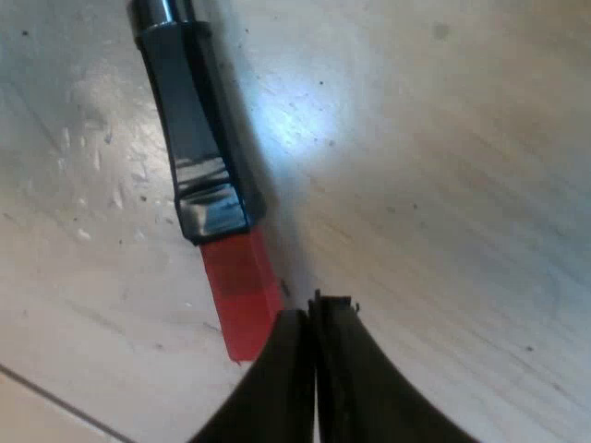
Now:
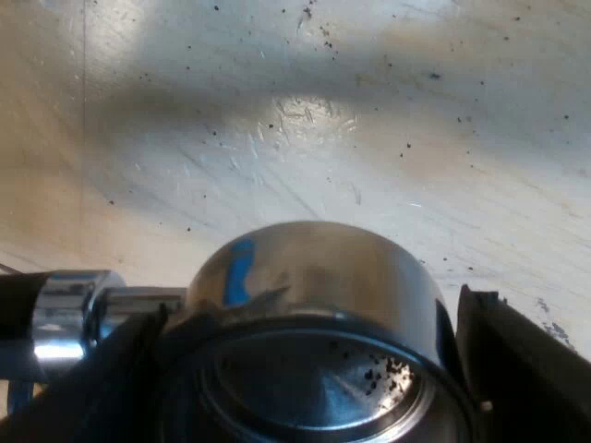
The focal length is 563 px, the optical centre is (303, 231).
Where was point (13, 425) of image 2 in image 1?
on the gripper
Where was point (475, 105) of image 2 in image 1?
[237, 53]
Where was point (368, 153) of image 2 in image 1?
[125, 85]
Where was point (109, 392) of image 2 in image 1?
on the gripper
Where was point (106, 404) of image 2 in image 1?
on the gripper
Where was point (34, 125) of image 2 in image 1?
out of view
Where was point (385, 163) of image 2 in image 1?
[141, 100]
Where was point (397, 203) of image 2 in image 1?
[148, 148]
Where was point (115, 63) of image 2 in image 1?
out of view
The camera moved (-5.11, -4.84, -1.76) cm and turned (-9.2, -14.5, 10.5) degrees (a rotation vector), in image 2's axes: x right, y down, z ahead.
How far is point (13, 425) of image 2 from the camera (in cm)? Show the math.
Match in image 1: it moves with the camera, so can't triangulate
Estimated depth ~ 7.3 cm
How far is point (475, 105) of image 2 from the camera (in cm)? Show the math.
Match in image 1: (237, 53)
Lens distortion: small
Corrected for the turn = (237, 53) rotated by (9.2, 14.5, -10.5) degrees = (338, -48)
Disparity in y = -48 - 105 = -153 px
Pixels from centre = -48 - 231 = -279 px
Depth = (focal length * move down - pixels from centre * move ahead) / disparity = (563 * (-4.84) - (-279) * (-1.76)) / (-153) = (-2724.92 - 491.04) / (-153) = -3215.96 / (-153) = 21.0 cm
